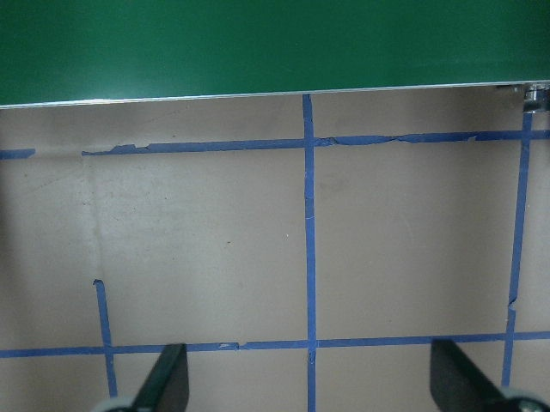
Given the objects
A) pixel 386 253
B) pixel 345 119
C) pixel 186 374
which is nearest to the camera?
pixel 186 374

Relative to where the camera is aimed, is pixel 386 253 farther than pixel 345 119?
Yes

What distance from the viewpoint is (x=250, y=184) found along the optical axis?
44.2 cm

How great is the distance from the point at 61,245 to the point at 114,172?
10.8 cm

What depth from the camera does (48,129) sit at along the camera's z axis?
1.410 feet

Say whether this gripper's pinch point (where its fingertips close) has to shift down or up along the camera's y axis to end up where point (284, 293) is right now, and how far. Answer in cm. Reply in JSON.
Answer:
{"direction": "down", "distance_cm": 4.5}

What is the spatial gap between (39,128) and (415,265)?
1.464ft

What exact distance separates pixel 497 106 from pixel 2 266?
0.58 metres

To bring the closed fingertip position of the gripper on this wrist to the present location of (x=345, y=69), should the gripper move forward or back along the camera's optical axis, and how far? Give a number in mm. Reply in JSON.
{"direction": "forward", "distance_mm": 190}

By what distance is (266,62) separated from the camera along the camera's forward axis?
350 millimetres

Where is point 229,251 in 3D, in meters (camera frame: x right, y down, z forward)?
(-0.058, 0.056, 0.456)

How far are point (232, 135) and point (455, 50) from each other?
0.754 feet

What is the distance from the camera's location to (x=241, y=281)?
46.2cm

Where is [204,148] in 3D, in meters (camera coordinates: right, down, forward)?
(-0.082, -0.061, 0.434)

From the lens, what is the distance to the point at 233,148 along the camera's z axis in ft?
1.43

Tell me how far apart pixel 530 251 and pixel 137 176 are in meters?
0.46

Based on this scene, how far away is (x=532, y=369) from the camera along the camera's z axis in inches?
19.00

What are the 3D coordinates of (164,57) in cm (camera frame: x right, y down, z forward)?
(-10.2, -12.9, 35.1)

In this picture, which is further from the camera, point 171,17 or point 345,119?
point 345,119

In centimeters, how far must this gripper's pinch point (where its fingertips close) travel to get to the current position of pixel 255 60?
26.8

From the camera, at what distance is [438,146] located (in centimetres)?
43.4

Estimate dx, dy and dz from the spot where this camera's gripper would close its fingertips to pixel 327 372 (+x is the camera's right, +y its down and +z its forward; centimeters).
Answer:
(4.7, 14.5, 32.3)

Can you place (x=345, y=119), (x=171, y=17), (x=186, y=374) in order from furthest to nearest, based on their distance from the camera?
(x=345, y=119) > (x=171, y=17) > (x=186, y=374)

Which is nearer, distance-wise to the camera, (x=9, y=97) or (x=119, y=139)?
(x=9, y=97)

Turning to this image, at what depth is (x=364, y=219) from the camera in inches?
17.67

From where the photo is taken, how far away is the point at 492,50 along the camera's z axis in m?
0.35

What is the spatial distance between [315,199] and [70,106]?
28.4 centimetres
